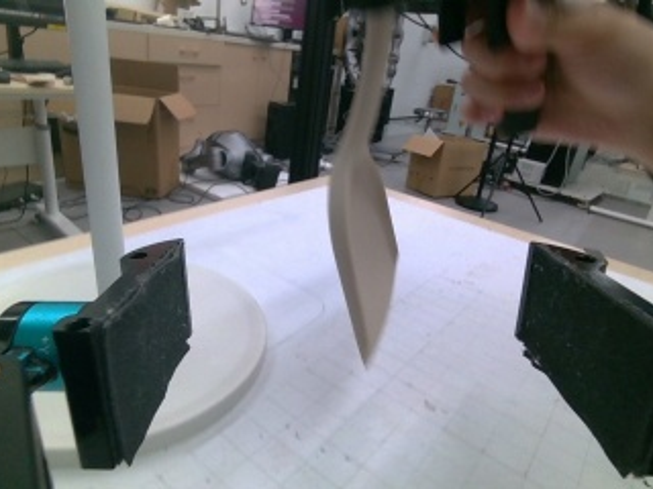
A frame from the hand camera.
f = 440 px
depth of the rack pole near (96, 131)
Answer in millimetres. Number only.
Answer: 236
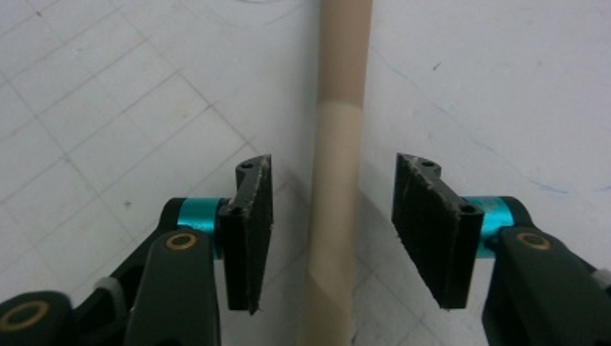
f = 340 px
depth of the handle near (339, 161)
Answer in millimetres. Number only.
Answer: 102
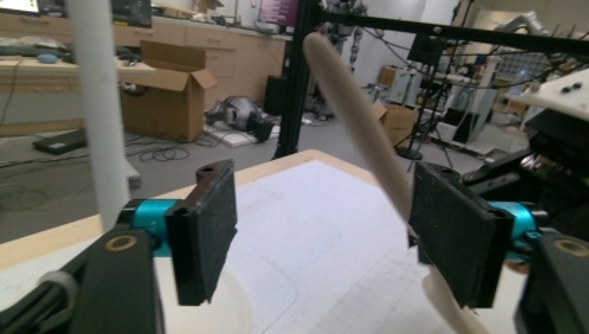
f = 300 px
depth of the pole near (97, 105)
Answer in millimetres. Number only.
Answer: 170
